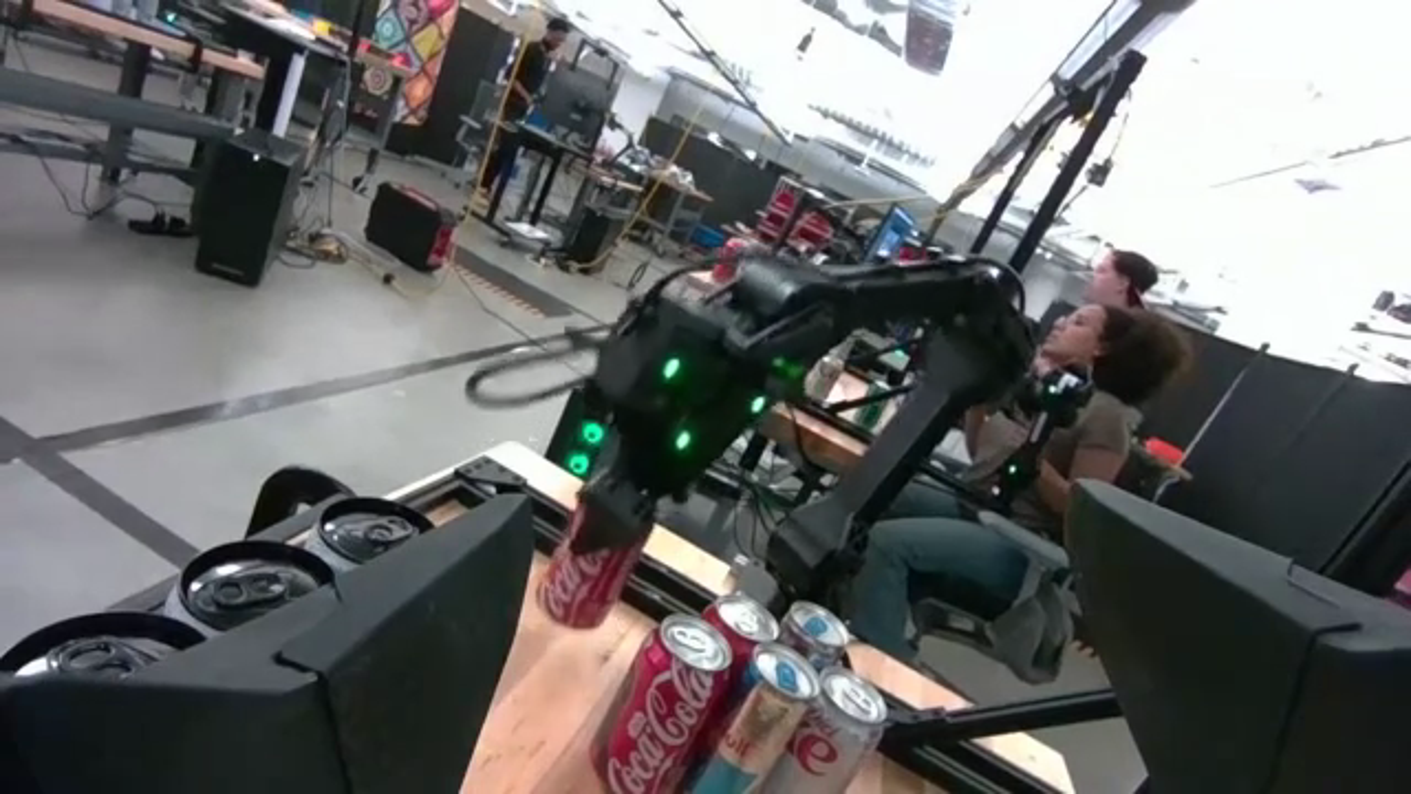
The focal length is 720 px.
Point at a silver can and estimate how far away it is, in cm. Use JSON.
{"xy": [810, 631], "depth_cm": 55.7}
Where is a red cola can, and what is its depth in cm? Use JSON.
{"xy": [585, 576], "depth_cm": 59.0}
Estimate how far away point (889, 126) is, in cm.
498.9
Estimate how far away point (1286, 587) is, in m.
0.071
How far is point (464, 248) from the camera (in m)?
5.154
